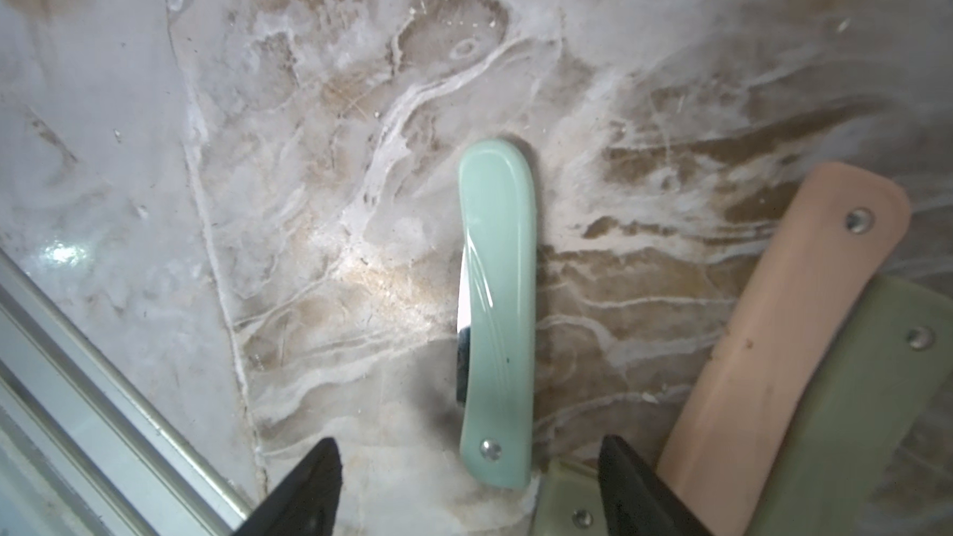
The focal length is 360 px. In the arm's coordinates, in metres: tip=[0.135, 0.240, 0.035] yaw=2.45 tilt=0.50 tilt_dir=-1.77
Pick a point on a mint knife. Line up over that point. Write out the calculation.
Mint knife: pixel (497, 310)
Going straight down, the gripper lands at: (485, 429)
Gap right in the picture ≈ 0.003 m
Gap up in the picture ≈ 0.034 m
Picture right, in the arm's axes = (cos(yaw), sin(yaw)) = (cos(2.45), sin(2.45)) = (-0.770, 0.638)
Picture up, in the arm's axes = (-sin(yaw), cos(yaw)) = (-0.638, -0.770)
Move = gap right × picture right + gap up × picture up = 0.003 × (-0.770, 0.638) + 0.034 × (-0.638, -0.770) = (-0.024, -0.024) m
Goal = tip + move = (0.135, 0.240) + (-0.024, -0.024) = (0.111, 0.216) m
Length of the move = √((-0.024)² + (-0.024)²) = 0.034 m
Already lined up (within 0.02 m)? 0.034 ≥ 0.02, so no
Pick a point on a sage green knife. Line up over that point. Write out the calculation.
Sage green knife: pixel (565, 510)
Going straight down, the gripper lands at: (485, 429)
Gap right in the picture ≈ 0.024 m
Gap up in the picture ≈ -0.023 m
Picture right, in the arm's axes = (cos(yaw), sin(yaw)) = (cos(2.45), sin(2.45)) = (-0.770, 0.638)
Picture up, in the arm's axes = (-sin(yaw), cos(yaw)) = (-0.638, -0.770)
Move = gap right × picture right + gap up × picture up = 0.024 × (-0.770, 0.638) + (-0.023) × (-0.638, -0.770) = (-0.004, 0.033) m
Goal = tip + move = (0.135, 0.240) + (-0.004, 0.033) = (0.131, 0.273) m
Length of the move = √((-0.004)² + 0.033²) = 0.033 m
Already lined up (within 0.02 m)? 0.033 ≥ 0.02, so no
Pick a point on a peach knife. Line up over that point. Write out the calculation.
Peach knife: pixel (790, 332)
Going straight down, the gripper lands at: (485, 429)
Gap right in the picture ≈ 0.078 m
Gap up in the picture ≈ 0.032 m
Picture right, in the arm's axes = (cos(yaw), sin(yaw)) = (cos(2.45), sin(2.45)) = (-0.770, 0.638)
Picture up, in the arm's axes = (-sin(yaw), cos(yaw)) = (-0.638, -0.770)
Move = gap right × picture right + gap up × picture up = 0.078 × (-0.770, 0.638) + 0.032 × (-0.638, -0.770) = (-0.080, 0.025) m
Goal = tip + move = (0.135, 0.240) + (-0.080, 0.025) = (0.055, 0.265) m
Length of the move = √((-0.080)² + 0.025²) = 0.084 m
Already lined up (within 0.02 m)? 0.084 ≥ 0.02, so no
